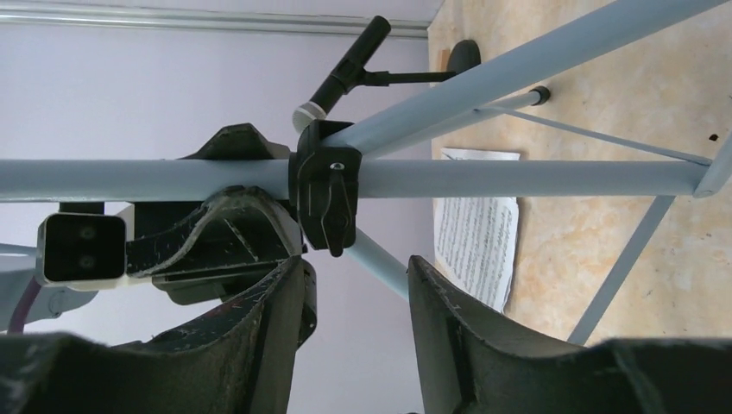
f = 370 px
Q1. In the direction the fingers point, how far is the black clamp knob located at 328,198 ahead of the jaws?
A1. 3.0 centimeters

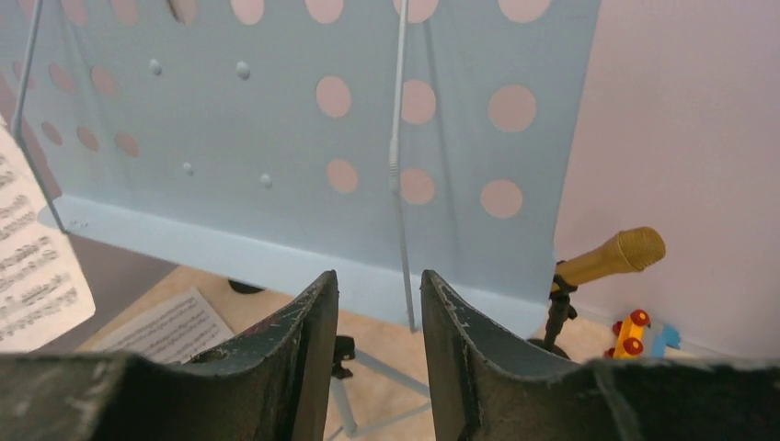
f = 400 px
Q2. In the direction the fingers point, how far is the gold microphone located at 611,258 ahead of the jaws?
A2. 17.5 centimeters

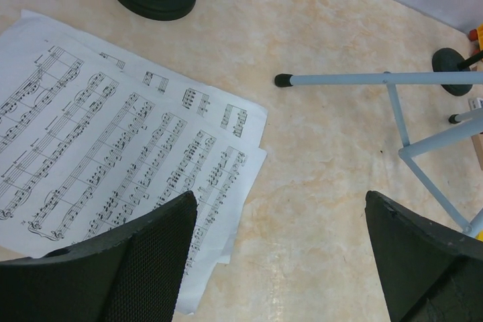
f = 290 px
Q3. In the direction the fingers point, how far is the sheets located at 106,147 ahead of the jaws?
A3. 13.1 centimeters

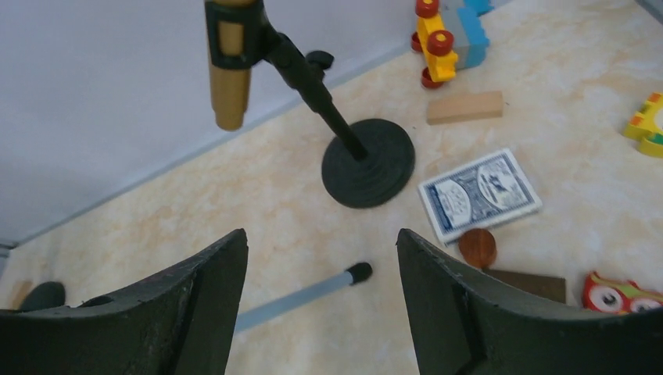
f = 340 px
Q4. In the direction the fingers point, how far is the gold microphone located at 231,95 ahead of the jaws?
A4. 14.6 centimeters

